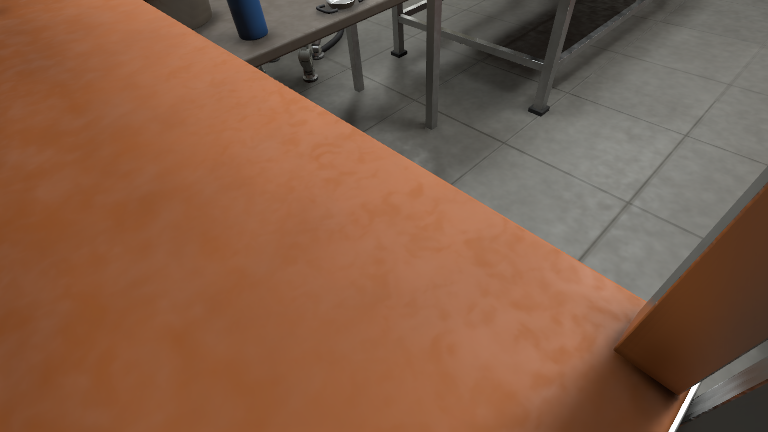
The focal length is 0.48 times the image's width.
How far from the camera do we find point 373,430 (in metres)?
0.283

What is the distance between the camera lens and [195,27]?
4.062 ft

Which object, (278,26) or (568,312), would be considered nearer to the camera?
(568,312)

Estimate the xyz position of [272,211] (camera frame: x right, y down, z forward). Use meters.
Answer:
(-0.130, -0.005, 0.443)

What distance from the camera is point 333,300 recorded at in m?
0.359

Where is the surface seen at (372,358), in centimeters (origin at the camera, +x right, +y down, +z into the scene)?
(-1.0, 11.9, 31.9)

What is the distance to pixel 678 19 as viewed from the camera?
262.8 centimetres

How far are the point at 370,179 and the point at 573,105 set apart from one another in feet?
6.431

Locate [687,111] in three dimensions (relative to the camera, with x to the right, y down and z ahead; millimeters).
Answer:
(1542, -531, 1936)

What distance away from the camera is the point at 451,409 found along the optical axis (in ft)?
0.948

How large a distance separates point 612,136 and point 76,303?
2092 mm

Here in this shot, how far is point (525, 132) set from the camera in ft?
6.287

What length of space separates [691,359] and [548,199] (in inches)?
56.74

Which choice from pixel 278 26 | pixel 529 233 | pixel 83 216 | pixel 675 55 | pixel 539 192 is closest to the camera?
pixel 529 233

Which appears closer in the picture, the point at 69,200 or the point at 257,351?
the point at 257,351

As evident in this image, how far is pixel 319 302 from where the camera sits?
0.358m

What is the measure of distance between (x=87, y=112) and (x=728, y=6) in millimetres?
3834

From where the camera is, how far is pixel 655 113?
6.377 feet

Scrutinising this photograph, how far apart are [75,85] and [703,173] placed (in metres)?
2.156

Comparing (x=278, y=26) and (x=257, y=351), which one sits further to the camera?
(x=278, y=26)

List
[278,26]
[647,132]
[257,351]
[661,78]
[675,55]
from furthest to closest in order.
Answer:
[675,55] > [661,78] > [647,132] > [278,26] > [257,351]

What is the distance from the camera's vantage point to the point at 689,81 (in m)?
2.114

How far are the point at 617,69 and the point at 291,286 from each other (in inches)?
100.91
